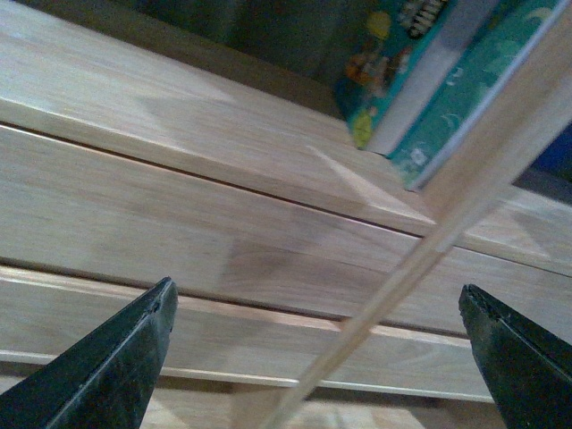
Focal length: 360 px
- tool-frame planar TCP move to the teal-covered book @ (505,40): Right: 171 millimeters; up: 51 millimeters.
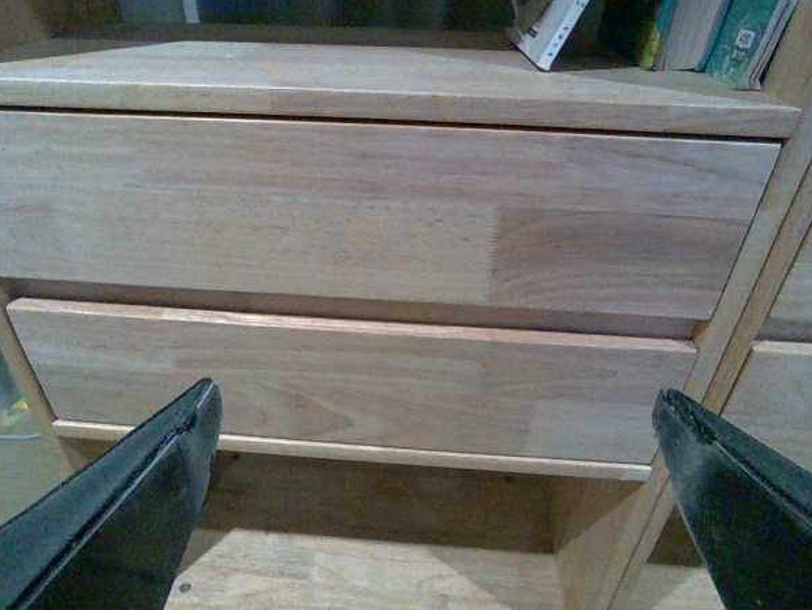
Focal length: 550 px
- tool-frame planar TCP move to the white paperback @ (544,25): Right: 114 millimeters; up: 36 millimeters.
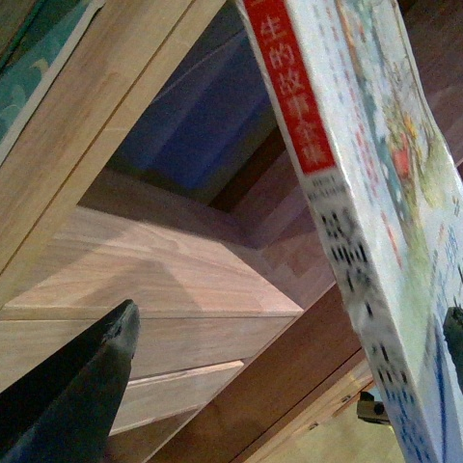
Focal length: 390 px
- tool-frame planar TCP move to the white paperback @ (405,246): Right: 31 millimeters; up: 16 millimeters.
